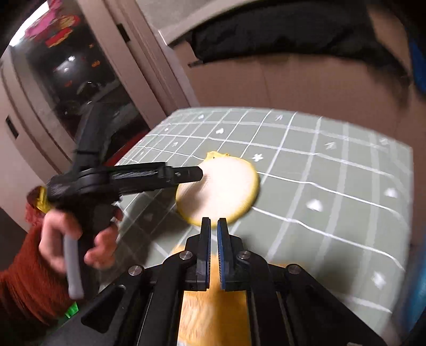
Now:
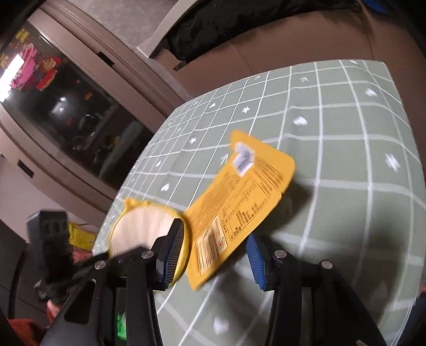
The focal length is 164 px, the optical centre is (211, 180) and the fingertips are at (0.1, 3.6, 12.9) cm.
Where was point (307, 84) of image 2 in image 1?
[331, 154]
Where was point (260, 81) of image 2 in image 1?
[281, 125]
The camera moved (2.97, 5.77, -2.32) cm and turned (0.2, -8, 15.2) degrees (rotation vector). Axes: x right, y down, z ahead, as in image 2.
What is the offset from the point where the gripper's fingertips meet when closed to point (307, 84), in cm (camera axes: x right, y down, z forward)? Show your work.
In image 1: (331, 154)
Lens distortion: noticeable, but triangulation still works here
Without the rotation = (331, 154) rotated by (-0.2, 8, -15.2) degrees = (357, 114)
Parallax in x = 357 − 307 = 50 px
Pixels from centre = 357 − 211 = 146 px
Depth = (focal length × move right − pixels from centre × move ahead) ÷ parallax = (164 × 2.97 − 146 × (-2.32)) ÷ 50 = (487.08 − (-338.72)) ÷ 50 = 825.8 ÷ 50 = 16.5 cm
Right of the camera ≈ 12.9 cm
Down from the camera ≈ -13.0 cm
From the fingertips = (right, down, depth) − fingertips = (12.9, -13.0, 16.5) − (0.1, 3.6, 12.9) = (12.8, -16.6, 3.6) cm
Between the fingers? no
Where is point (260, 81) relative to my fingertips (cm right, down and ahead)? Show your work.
In image 1: (281, 125)
Lens distortion: too large to triangulate
Estimated depth ≈ 24.7 cm
Right of the camera ≈ 8.8 cm
Down from the camera ≈ -17.8 cm
From the fingertips = (right, down, depth) − fingertips = (8.8, -17.8, 24.7) − (0.1, 3.6, 12.9) = (8.7, -21.4, 11.8) cm
Between the fingers? no
